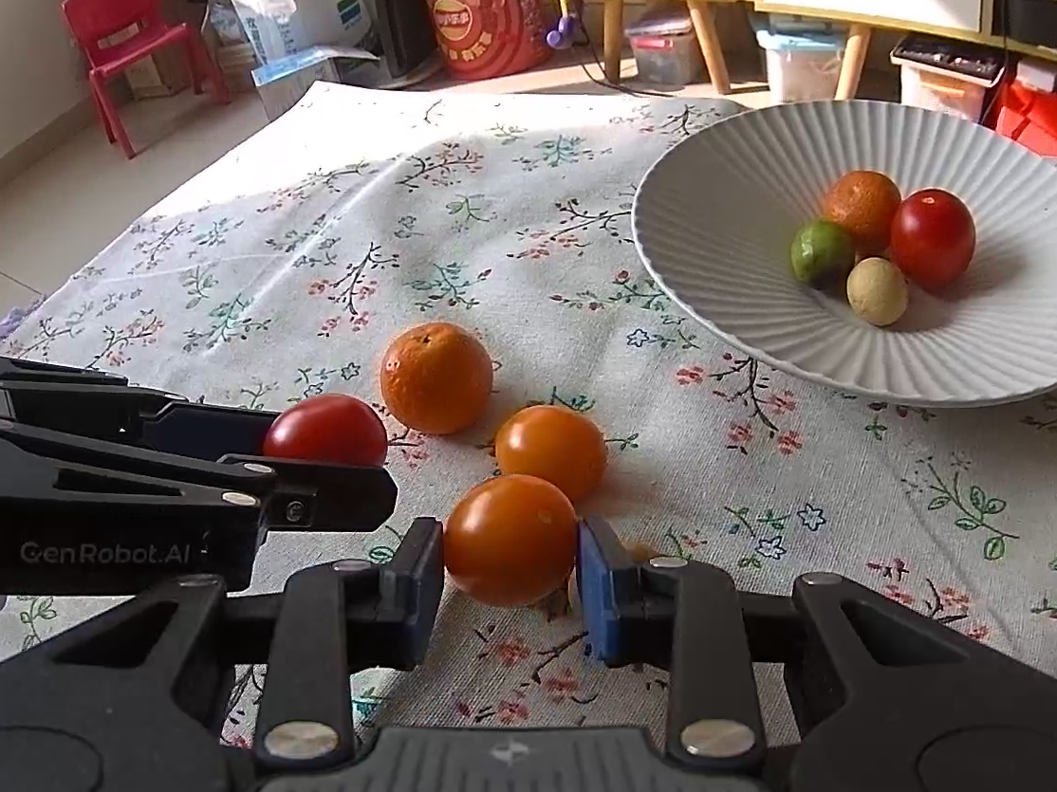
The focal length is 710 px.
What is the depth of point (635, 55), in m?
1.233
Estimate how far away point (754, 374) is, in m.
0.252
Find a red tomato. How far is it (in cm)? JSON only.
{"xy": [336, 429], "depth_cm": 19.1}
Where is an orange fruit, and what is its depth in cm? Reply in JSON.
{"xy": [436, 369], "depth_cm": 25.0}
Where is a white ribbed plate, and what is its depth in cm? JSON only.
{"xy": [1043, 296], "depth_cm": 21.8}
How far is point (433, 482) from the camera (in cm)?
25.1
